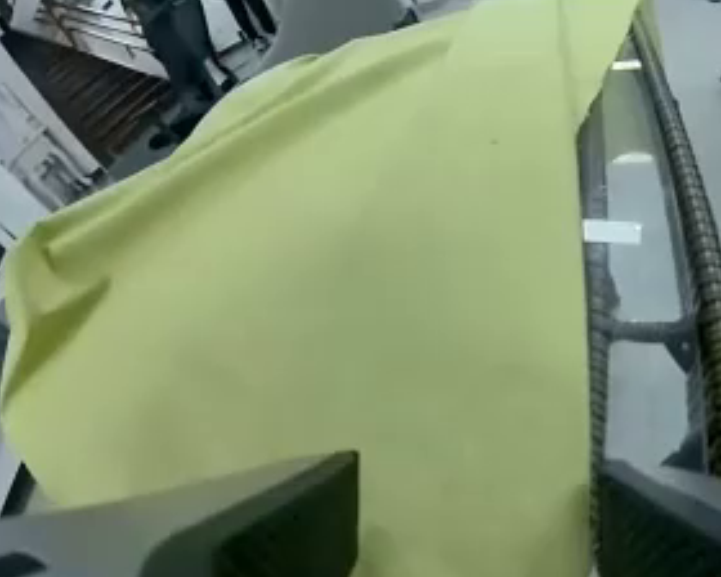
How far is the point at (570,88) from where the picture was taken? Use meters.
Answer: The point at (570,88) appears at a camera distance of 0.201 m.
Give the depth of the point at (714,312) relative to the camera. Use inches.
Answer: The depth of the point at (714,312) is 3.8 in.
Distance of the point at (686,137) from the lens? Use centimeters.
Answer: The distance between the lens and the point at (686,137) is 14.4 cm.
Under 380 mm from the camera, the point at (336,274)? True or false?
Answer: True.
